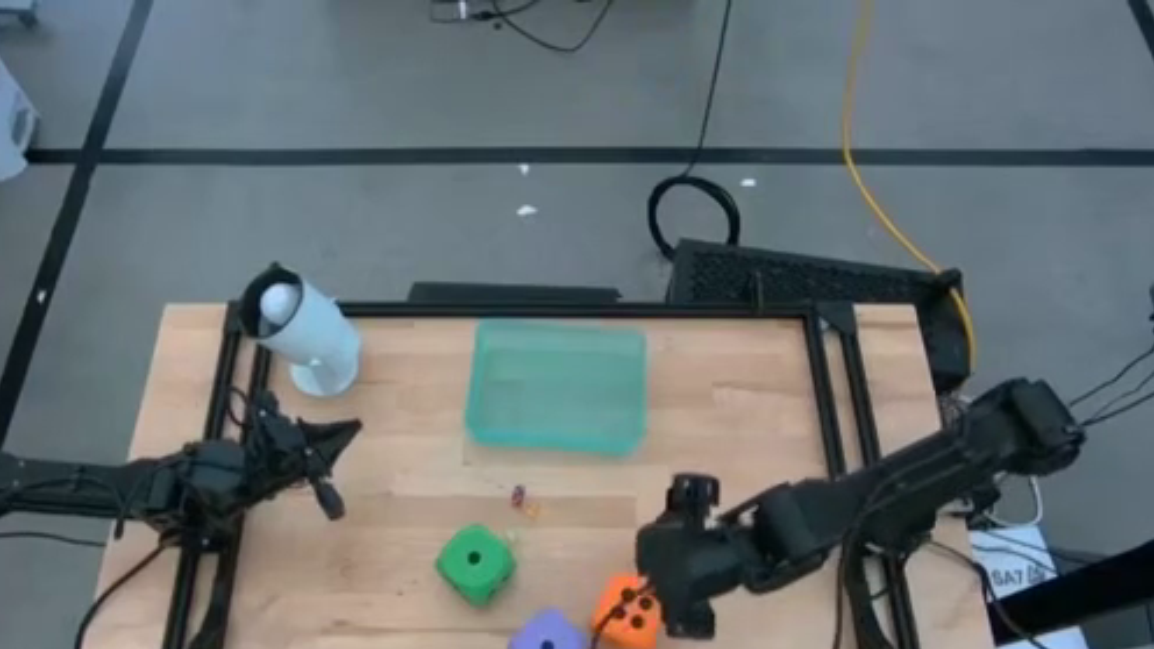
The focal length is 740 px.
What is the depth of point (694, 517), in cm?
82.3
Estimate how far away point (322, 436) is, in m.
0.938
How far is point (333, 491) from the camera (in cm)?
88.3
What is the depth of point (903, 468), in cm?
64.8
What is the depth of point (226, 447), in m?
0.811
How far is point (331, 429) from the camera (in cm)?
93.8
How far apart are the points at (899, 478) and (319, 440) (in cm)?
66.1
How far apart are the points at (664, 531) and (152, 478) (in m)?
0.584
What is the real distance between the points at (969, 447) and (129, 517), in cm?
92.2
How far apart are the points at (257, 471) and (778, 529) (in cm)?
58.8
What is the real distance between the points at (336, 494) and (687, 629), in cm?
42.9
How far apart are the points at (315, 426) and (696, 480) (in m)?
0.470
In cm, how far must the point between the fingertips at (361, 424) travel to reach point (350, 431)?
2.2
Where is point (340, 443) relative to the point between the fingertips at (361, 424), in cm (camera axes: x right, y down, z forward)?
-2.0, 2.3, -2.9
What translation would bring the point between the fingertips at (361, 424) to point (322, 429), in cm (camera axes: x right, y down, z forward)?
-4.4, 0.6, -2.7
